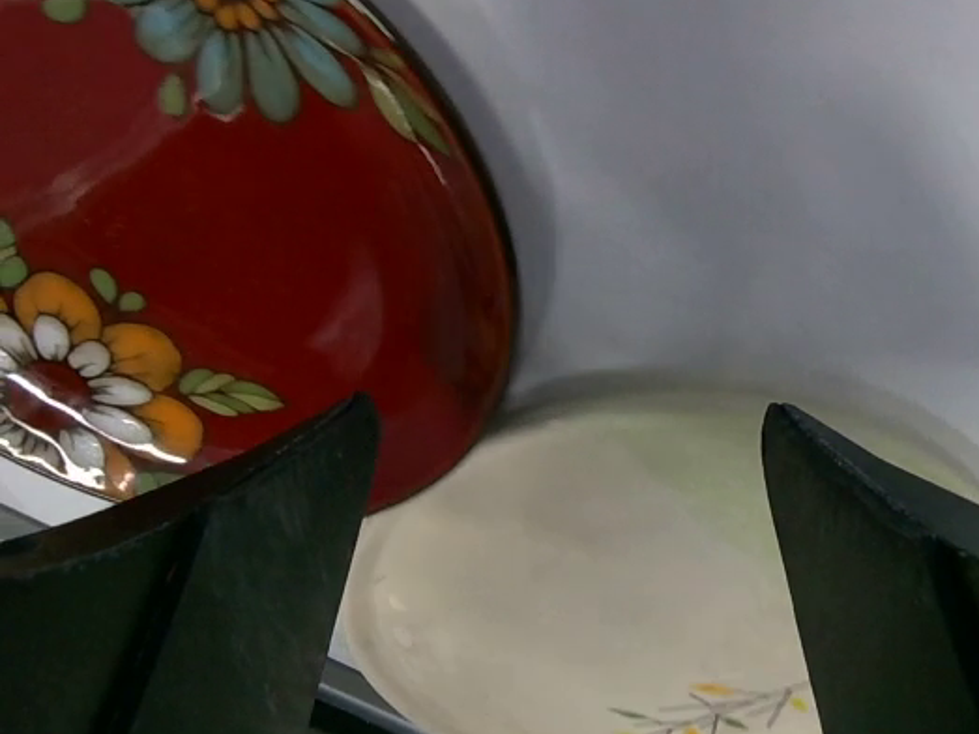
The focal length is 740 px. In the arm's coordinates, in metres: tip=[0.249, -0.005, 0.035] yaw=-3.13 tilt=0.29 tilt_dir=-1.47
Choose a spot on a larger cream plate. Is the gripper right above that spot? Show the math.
Larger cream plate: at (571, 609)
Where the gripper would land: (575, 335)
Gap right in the image: about -0.002 m
Gap up in the image: about -0.101 m
Image right, in the arm's axes = (cos(yaw), sin(yaw)) = (cos(-3.13), sin(-3.13)) = (-1.000, -0.012)
Image up, in the arm's axes = (-sin(yaw), cos(yaw)) = (0.012, -1.000)
Move = gap right * image right + gap up * image up = -0.002 * (-1.000, -0.012) + (-0.101) * (0.012, -1.000) = (0.001, 0.101) m
Target = tip + move = (0.249, -0.005) + (0.001, 0.101) = (0.250, 0.096) m
Length of the move = sqrt(0.001^2 + 0.101^2) = 0.101 m
Lined up (within 0.02 m)? 0.101 >= 0.02, so no
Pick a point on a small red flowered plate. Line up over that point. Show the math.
Small red flowered plate: at (251, 231)
Where the gripper would land: (575, 335)
Gap right in the image: about -0.070 m
Gap up in the image: about 0.027 m
Image right, in the arm's axes = (cos(yaw), sin(yaw)) = (cos(-3.13), sin(-3.13)) = (-1.000, -0.012)
Image up, in the arm's axes = (-sin(yaw), cos(yaw)) = (0.012, -1.000)
Move = gap right * image right + gap up * image up = -0.070 * (-1.000, -0.012) + 0.027 * (0.012, -1.000) = (0.070, -0.026) m
Target = tip + move = (0.249, -0.005) + (0.070, -0.026) = (0.319, -0.031) m
Length of the move = sqrt(0.070^2 + (-0.026)^2) = 0.075 m
Lined up before the move (within 0.02 m)? 0.075 >= 0.02, so no
